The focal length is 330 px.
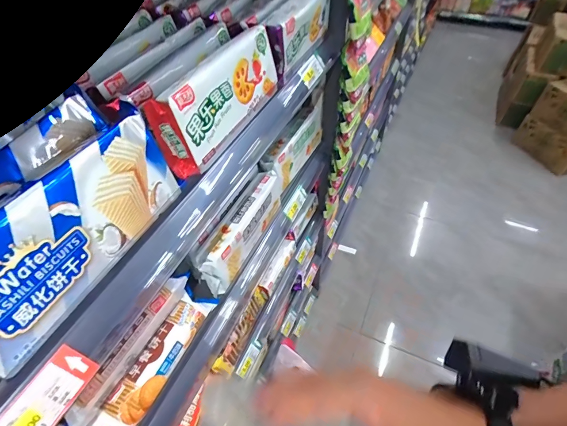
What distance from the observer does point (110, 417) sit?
429 millimetres

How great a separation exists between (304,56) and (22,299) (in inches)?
20.73

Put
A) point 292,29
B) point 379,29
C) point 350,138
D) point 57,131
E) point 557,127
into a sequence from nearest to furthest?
point 57,131, point 292,29, point 350,138, point 379,29, point 557,127

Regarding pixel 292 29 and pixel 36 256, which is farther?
pixel 292 29

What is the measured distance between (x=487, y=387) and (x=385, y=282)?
126.9cm

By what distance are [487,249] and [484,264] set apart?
0.11m

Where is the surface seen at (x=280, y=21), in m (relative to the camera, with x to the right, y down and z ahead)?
(-0.004, -0.285, 0.491)

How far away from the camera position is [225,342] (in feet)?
2.35

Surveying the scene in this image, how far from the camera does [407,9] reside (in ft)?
4.14

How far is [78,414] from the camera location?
397 mm

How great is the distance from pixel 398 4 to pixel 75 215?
1.37m

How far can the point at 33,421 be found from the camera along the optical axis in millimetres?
260

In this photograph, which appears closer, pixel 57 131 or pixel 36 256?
pixel 36 256

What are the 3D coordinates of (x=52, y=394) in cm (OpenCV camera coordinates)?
(-18.8, 14.8, 27.0)

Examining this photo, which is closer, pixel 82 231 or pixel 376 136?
pixel 82 231

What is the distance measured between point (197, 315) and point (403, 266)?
120.7cm

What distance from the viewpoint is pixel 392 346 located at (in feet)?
4.37

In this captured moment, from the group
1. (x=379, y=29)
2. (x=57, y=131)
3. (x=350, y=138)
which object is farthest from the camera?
(x=379, y=29)

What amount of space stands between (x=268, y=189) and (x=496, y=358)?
0.44 m

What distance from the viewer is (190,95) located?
0.37m

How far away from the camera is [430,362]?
4.180 ft

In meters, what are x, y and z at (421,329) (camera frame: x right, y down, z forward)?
(0.581, 0.492, 1.395)

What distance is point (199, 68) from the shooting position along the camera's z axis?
15.32 inches
